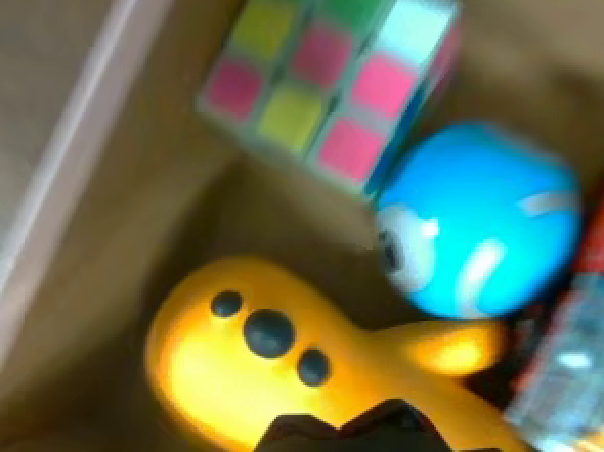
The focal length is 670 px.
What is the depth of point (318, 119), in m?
0.186
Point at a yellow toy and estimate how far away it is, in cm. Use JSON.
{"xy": [259, 354], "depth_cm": 17.6}
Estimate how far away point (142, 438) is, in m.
0.245
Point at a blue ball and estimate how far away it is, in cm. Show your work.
Pixel: (478, 203)
Opposite edges: (387, 183), (561, 270)
Size in pixels = sqrt((561 - 387)^2 + (270 - 183)^2) = 195 px
Real size: about 5.5 cm
Distance from the camera = focal length * real size / size in pixels = 670 * 5.5 / 195 = 18.9 cm
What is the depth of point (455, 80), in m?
0.237
